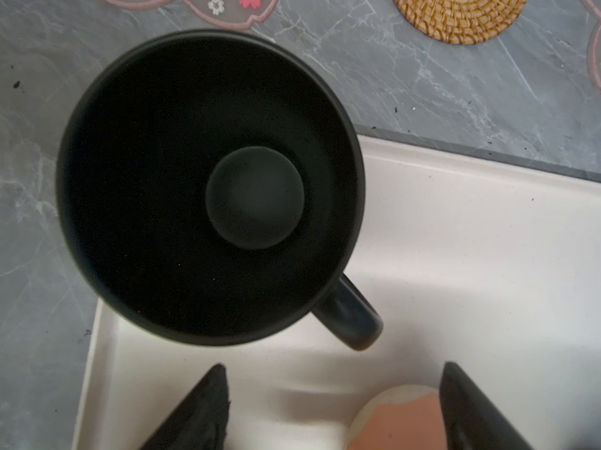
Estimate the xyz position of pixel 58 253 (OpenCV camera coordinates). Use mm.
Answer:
(-138, 15, 204)

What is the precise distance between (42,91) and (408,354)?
0.266m

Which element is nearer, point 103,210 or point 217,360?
point 103,210

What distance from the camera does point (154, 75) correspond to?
10.6cm

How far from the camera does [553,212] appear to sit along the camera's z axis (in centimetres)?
20.1

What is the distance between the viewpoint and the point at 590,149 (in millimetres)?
203

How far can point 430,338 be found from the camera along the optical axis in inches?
8.04

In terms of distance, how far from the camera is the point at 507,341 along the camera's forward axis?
0.671 ft

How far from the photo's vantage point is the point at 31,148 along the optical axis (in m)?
0.202

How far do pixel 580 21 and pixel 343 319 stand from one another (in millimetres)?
264

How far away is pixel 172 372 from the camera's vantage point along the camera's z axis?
0.204 m

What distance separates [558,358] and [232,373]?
0.703ft

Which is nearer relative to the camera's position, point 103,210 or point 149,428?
point 103,210

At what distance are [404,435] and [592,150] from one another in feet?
0.716

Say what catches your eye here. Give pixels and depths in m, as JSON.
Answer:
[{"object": "black cup", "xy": [209, 187], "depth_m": 0.184}]

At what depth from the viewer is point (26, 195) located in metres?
0.202

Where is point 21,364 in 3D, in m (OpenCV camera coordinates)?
(-0.156, 0.073, 0.206)
